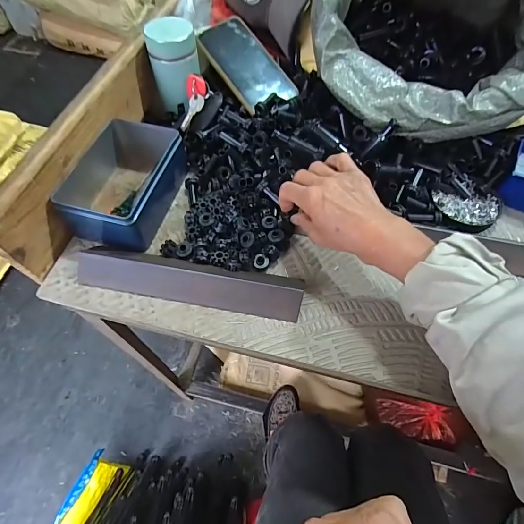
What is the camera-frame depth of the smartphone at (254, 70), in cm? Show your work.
Edges: (225, 20), (289, 99)
Real size across the view ≈ 14.4 cm
Size in pixels = √((289 - 225)² + (99 - 20)²) = 102 px
Focal length ≈ 340 px
Depth = focal length · real size / size in pixels = 340 · 14.4 / 102 = 48.0 cm
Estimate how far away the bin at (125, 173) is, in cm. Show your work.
Edges: (151, 124), (90, 241)
Real size across the view ≈ 16.0 cm
Size in pixels = √((151 - 90)² + (241 - 124)²) = 132 px
Depth = focal length · real size / size in pixels = 340 · 16.0 / 132 = 41.2 cm
